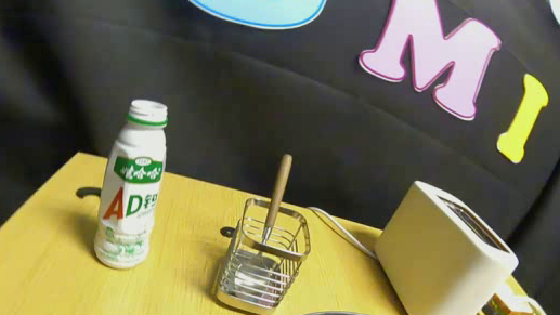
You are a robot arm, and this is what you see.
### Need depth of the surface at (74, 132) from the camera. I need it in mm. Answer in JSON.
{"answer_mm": 606}

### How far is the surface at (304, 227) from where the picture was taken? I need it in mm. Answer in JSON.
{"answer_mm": 385}

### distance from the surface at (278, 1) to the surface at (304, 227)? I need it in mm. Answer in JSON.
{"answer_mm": 486}

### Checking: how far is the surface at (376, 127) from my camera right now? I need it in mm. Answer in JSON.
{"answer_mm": 750}

